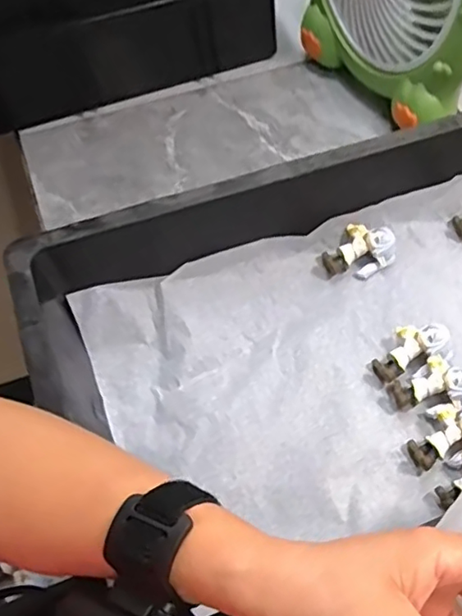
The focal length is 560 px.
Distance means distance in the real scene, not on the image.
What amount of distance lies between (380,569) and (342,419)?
0.210 meters

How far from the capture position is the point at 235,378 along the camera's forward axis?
43.9 cm

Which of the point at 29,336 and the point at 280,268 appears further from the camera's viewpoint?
the point at 280,268

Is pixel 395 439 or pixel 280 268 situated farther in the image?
pixel 280 268

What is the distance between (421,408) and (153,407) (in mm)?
207

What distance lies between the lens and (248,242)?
0.478 meters

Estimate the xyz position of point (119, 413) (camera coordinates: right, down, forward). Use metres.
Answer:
(-0.083, 0.085, 0.444)

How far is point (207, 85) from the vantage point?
2.253 feet

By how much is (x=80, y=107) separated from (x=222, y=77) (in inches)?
6.20

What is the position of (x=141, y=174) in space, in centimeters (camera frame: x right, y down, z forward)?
(-7.9, -12.0, 60.9)

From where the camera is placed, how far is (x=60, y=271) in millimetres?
455

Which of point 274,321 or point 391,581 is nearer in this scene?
point 391,581

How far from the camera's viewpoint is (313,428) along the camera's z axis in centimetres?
40.3

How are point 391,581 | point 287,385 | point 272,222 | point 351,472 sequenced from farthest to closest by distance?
point 272,222 → point 287,385 → point 351,472 → point 391,581

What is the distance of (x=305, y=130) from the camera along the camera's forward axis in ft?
2.038

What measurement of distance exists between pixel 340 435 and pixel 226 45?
45.6cm

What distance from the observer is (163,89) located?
0.696m

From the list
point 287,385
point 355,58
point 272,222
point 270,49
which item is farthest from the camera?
point 270,49

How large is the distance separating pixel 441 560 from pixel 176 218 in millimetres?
318

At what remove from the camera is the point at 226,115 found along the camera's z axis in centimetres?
64.8

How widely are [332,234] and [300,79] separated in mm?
246

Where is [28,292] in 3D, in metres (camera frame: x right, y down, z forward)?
(-0.131, -0.004, 0.418)

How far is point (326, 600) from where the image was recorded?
0.190 meters
